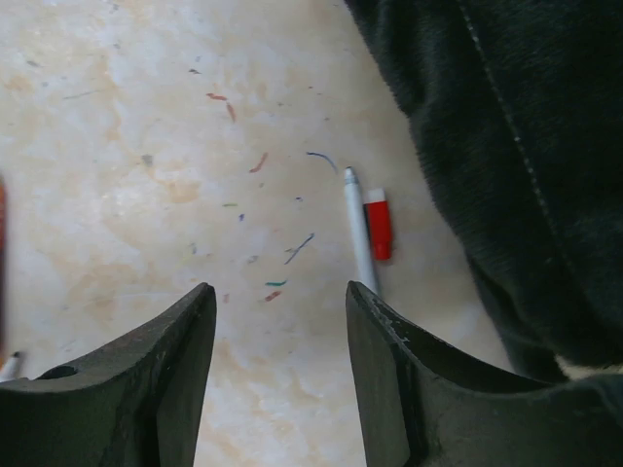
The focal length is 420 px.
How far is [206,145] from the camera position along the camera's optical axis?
24.5 cm

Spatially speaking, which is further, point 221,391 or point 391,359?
point 221,391

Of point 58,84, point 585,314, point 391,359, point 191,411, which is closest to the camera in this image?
point 391,359

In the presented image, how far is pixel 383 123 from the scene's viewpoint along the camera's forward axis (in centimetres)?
25.2

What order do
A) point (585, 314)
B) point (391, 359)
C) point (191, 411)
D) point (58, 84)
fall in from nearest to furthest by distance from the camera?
point (391, 359), point (191, 411), point (585, 314), point (58, 84)

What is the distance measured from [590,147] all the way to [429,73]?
0.053 metres

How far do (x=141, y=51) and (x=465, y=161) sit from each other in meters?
0.198

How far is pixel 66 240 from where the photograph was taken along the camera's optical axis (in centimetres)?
24.1

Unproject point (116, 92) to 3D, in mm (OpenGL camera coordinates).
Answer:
(-114, 82, -240)

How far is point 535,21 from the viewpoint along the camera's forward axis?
0.376ft

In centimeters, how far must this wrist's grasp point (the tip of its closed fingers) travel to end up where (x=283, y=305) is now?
10.6

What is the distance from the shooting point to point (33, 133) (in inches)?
9.34

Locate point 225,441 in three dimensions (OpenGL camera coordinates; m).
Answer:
(-0.053, -0.127, -0.253)

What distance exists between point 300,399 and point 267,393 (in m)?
0.020

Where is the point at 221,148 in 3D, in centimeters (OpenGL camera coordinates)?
(-5.3, 5.0, -24.5)

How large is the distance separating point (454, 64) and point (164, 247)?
183 millimetres

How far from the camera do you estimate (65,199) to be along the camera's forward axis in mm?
240

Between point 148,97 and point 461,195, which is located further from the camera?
point 148,97

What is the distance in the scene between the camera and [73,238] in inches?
9.50

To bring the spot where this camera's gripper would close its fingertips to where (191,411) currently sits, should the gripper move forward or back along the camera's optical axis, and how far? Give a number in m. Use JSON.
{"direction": "back", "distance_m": 0.042}

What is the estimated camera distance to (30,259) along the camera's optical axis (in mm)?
240

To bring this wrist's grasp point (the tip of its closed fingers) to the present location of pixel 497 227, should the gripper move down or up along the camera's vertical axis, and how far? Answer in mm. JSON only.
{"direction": "up", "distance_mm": 24}

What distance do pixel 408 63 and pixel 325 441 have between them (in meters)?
0.218

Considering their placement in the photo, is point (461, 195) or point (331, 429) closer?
point (461, 195)

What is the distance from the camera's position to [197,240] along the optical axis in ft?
0.809

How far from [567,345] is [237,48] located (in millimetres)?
218

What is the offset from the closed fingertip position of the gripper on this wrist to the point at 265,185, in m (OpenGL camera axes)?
(-0.017, 0.050, -0.100)
